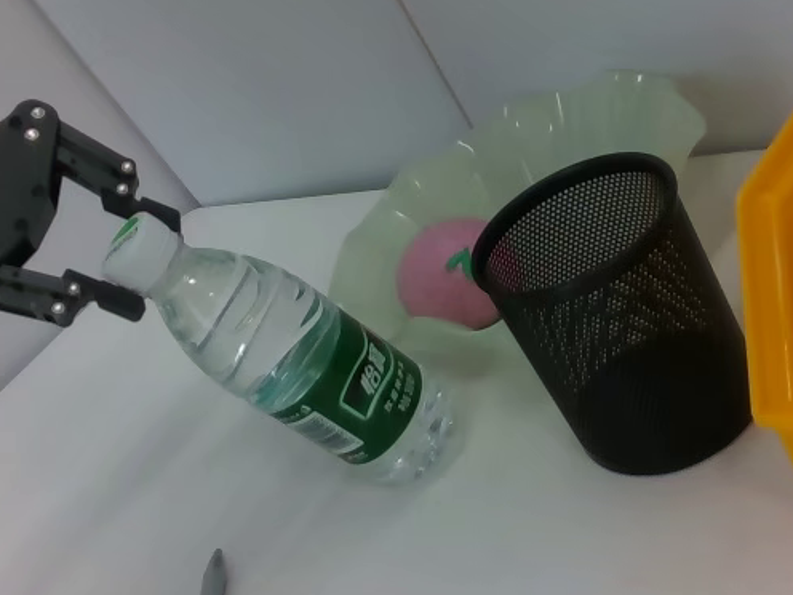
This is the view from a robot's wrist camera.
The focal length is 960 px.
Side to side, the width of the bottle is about 2.3 inches.
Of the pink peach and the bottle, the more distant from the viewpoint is the pink peach.
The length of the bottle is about 7.3 inches.
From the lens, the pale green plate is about 22.4 inches away.
